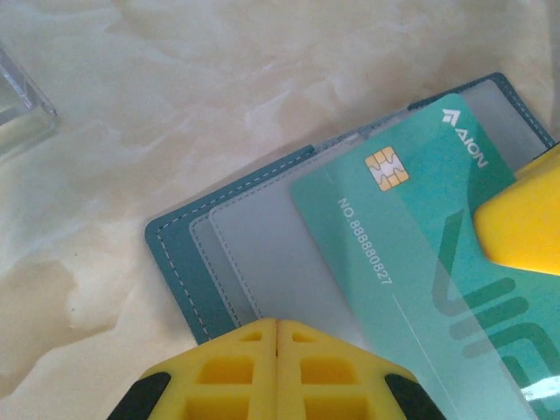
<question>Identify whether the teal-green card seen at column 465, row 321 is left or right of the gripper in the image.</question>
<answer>right</answer>
